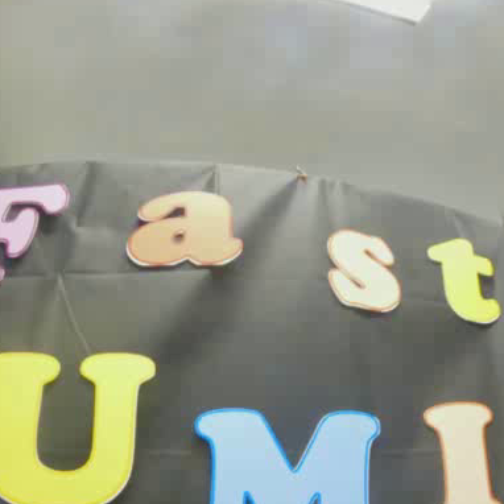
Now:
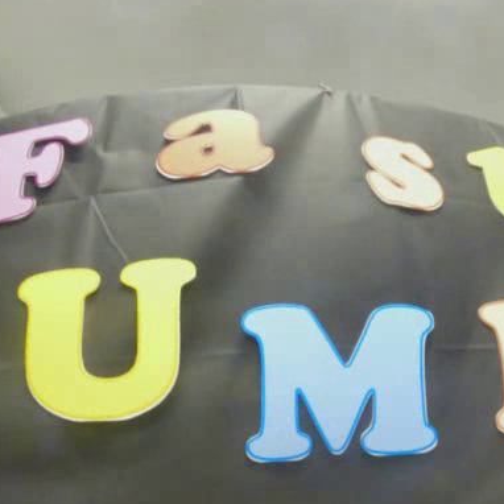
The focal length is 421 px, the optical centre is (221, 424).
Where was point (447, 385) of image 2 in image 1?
[390, 488]
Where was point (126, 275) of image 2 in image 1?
[86, 366]
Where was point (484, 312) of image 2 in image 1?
[430, 415]
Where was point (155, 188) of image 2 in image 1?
[122, 273]
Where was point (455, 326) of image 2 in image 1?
[401, 430]
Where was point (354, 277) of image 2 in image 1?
[307, 381]
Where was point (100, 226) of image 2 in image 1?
[65, 309]
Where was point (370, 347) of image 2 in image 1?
[317, 453]
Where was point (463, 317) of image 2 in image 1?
[409, 420]
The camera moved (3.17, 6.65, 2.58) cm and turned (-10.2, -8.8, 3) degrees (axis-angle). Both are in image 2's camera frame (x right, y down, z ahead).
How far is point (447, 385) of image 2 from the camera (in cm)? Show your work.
Same point in image 1: (390, 488)
Lens distortion: too large to triangulate
Depth by eye ≈ 73.1 cm
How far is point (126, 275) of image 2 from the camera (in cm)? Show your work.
Same point in image 1: (86, 366)
Lens distortion: too large to triangulate
Depth by eye ≈ 73.6 cm
